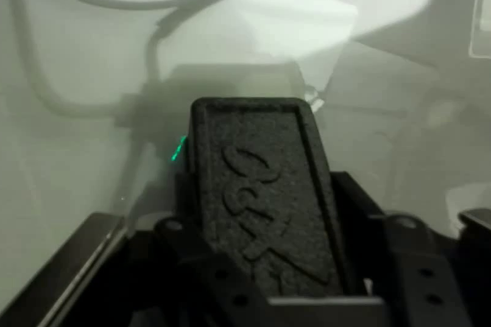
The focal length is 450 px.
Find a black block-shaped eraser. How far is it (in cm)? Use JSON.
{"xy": [264, 147], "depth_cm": 16.4}
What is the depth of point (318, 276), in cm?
13.1
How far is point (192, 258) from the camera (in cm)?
10.1
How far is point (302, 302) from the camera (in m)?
0.096
